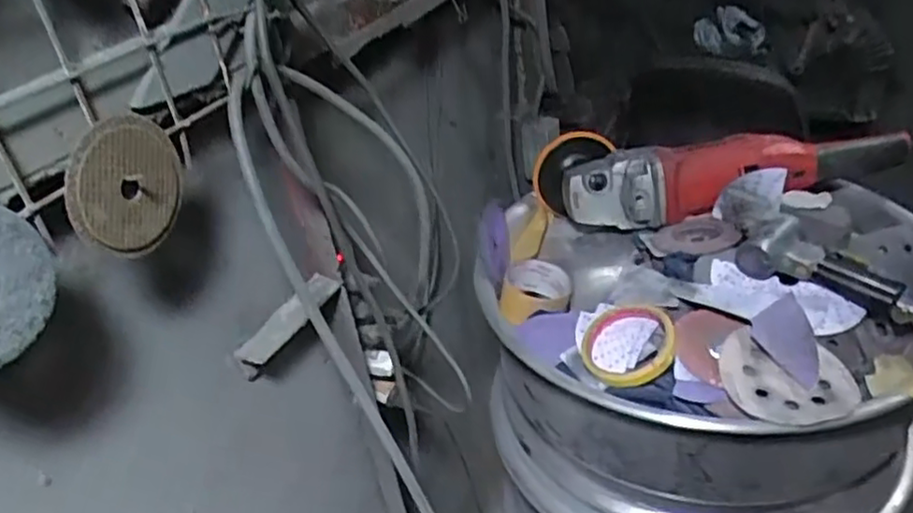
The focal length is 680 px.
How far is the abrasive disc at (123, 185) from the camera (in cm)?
42.4
